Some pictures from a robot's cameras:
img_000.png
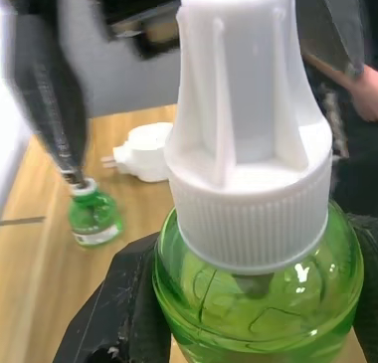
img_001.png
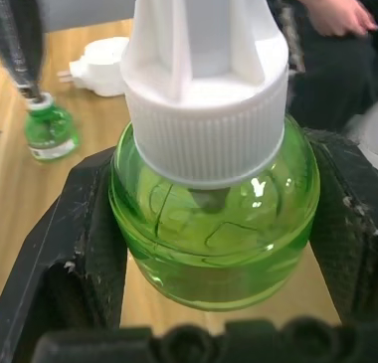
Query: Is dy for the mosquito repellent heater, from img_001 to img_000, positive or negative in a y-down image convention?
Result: Positive.
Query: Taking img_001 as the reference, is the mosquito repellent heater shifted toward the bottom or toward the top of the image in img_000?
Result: Toward the bottom.
